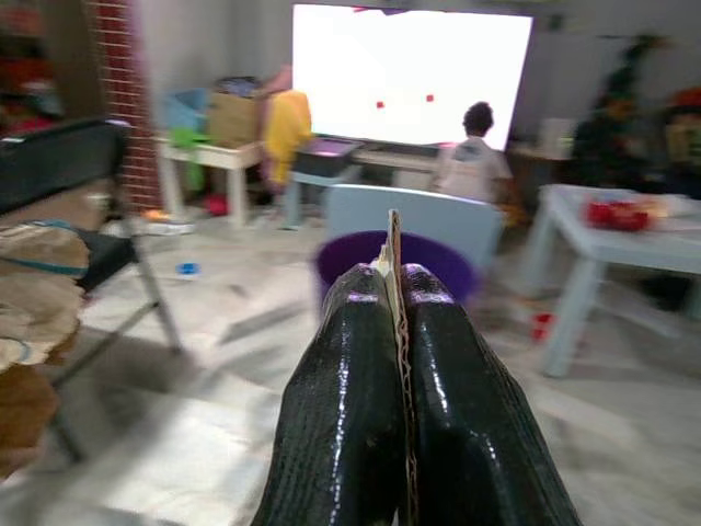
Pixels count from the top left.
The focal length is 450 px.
Operator: Compute the depth of pixel 415,345 in camera coordinates. (in inches)
Robot: 2.7
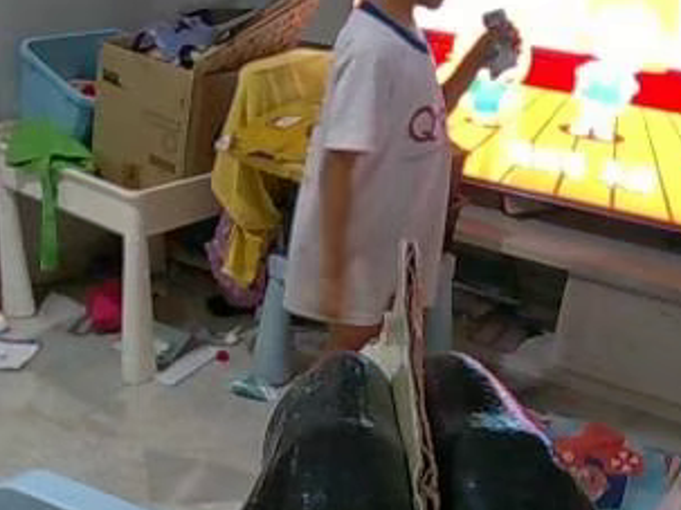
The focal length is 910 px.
Operator: Compute the depth of pixel 398,201 in camera coordinates. (in inches)
Robot: 50.5
